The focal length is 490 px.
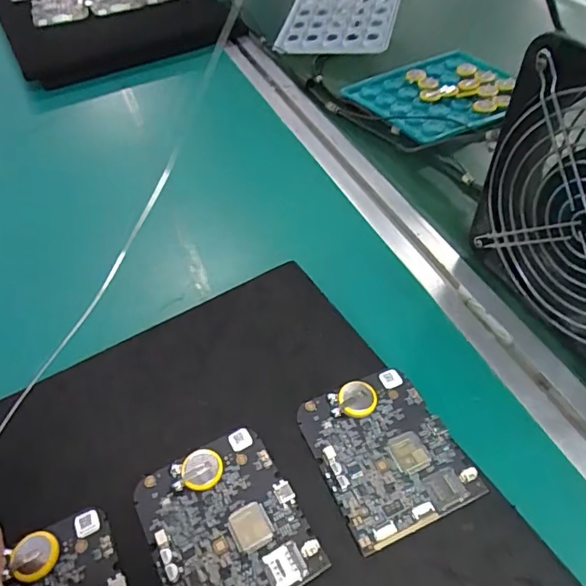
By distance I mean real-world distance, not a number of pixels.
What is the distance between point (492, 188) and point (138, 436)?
0.254 m

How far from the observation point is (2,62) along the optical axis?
0.672 meters

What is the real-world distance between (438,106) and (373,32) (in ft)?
0.489

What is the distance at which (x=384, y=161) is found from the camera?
0.435m

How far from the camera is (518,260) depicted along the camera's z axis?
308mm

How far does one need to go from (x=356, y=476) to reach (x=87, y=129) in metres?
0.557

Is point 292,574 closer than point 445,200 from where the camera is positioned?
Yes

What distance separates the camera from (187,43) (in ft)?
1.747

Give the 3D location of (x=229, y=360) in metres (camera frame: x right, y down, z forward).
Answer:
(-0.038, 0.040, 0.290)

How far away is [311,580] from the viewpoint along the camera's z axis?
0.208 m

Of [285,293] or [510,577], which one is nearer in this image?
[510,577]

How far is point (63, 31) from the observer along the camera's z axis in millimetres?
600

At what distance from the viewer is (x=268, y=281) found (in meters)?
0.331

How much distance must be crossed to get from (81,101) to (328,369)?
45.9cm

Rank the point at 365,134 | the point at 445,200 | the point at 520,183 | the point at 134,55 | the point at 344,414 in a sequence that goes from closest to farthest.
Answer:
the point at 344,414 → the point at 520,183 → the point at 445,200 → the point at 365,134 → the point at 134,55

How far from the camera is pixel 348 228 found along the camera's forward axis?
46.8 cm

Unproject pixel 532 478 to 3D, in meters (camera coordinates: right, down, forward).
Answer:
(0.131, 0.101, 0.267)

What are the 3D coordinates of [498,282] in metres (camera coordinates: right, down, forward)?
(0.143, -0.007, 0.340)

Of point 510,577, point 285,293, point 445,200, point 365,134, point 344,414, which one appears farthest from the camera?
point 365,134

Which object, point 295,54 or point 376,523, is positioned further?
point 295,54

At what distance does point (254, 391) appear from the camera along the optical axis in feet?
0.892

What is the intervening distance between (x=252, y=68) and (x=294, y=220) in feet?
0.626

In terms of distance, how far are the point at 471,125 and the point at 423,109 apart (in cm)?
4.9
